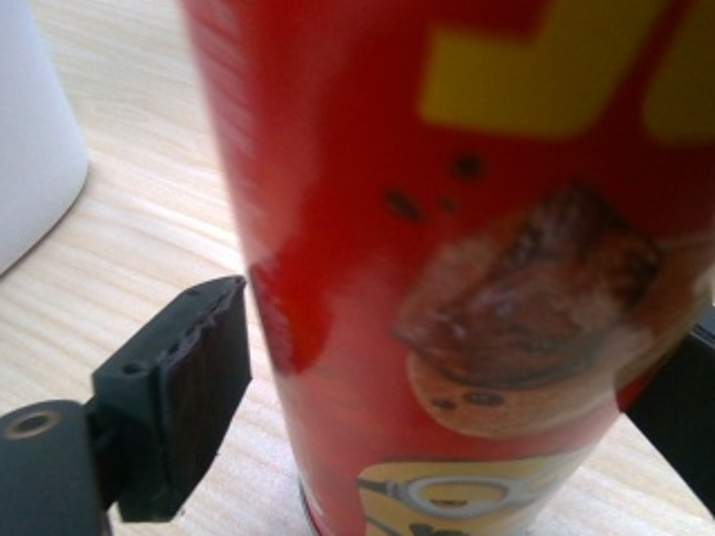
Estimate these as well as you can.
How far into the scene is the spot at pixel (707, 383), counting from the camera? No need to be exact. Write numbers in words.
Seven centimetres.
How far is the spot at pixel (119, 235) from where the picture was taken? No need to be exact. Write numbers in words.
Twenty-one centimetres.
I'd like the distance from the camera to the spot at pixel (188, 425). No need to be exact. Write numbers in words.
Seven centimetres.
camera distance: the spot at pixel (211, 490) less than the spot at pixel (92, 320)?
Yes.
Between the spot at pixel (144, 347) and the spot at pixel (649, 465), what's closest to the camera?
The spot at pixel (144, 347).
